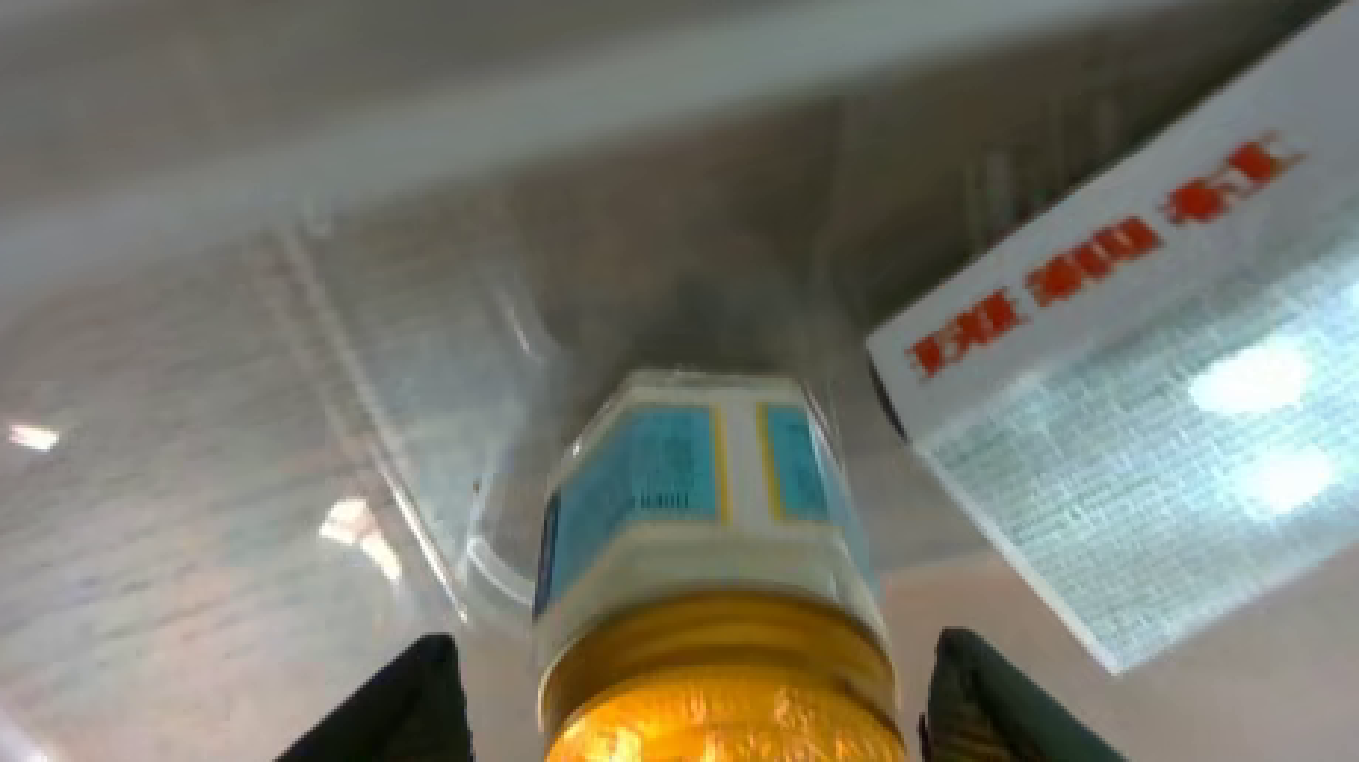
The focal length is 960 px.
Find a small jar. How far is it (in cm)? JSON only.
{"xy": [725, 754], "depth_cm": 9.3}
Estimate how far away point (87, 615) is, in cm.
15.7
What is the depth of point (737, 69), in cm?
11.7
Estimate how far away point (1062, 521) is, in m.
0.112
